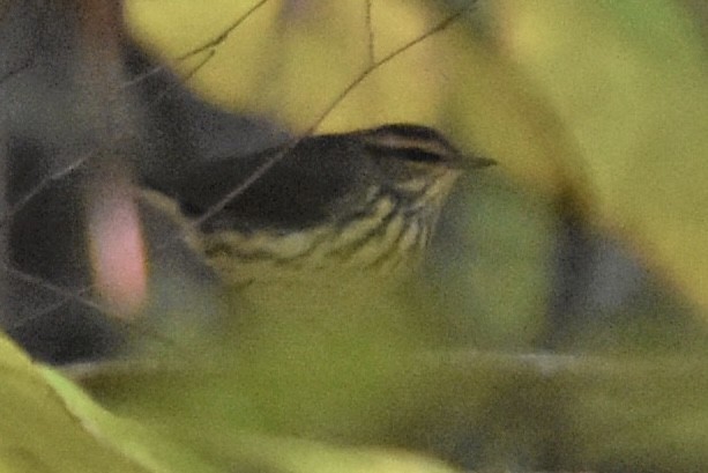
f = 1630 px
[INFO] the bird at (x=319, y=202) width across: 4.3 centimetres
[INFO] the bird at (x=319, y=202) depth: 48.3 centimetres
